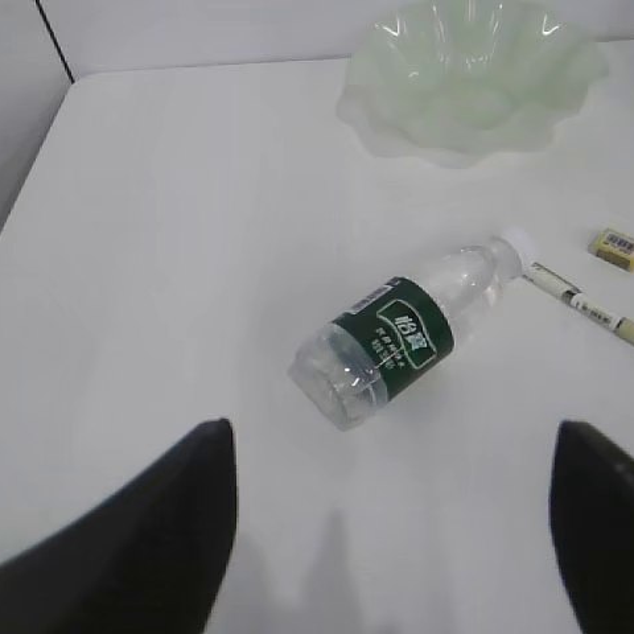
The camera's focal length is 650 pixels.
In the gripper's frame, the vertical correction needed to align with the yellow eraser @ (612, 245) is 59 millimetres down.
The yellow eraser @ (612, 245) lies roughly 388 millimetres from the fingertips.
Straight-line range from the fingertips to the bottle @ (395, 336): 248 millimetres.
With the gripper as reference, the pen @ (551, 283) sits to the right.
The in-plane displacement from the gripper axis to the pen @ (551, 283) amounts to 116 millimetres right and 80 millimetres down.
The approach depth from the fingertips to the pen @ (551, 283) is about 325 millimetres.
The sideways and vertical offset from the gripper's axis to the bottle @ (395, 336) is 6 millimetres right and 79 millimetres down.
